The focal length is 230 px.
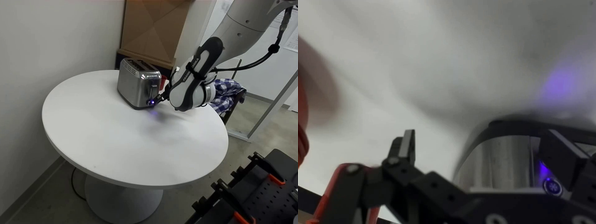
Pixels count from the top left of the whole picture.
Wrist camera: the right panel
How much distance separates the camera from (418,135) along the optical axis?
8.67 inches

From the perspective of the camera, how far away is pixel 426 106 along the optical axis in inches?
7.34

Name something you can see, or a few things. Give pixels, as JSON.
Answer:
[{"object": "button", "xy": [552, 186]}]

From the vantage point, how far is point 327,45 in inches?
6.07

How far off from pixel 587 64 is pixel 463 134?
0.356ft

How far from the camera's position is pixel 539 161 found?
0.162 m

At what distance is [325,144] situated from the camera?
269 mm

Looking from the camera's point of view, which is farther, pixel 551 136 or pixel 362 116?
pixel 362 116

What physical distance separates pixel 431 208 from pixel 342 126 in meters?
0.180

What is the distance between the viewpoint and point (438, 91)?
171 mm

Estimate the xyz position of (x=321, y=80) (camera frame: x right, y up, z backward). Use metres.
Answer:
(-0.104, 0.026, -0.183)

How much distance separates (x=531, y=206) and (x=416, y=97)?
0.381 ft

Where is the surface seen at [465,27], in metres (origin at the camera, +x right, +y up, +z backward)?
(0.010, 0.047, -0.129)

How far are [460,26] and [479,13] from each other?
0.040 feet

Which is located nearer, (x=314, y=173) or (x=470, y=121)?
(x=470, y=121)

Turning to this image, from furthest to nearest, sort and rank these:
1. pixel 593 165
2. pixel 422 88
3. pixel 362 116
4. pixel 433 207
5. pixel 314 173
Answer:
pixel 314 173 → pixel 362 116 → pixel 422 88 → pixel 593 165 → pixel 433 207

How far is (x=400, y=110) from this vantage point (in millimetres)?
195

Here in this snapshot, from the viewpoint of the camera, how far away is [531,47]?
0.133 meters
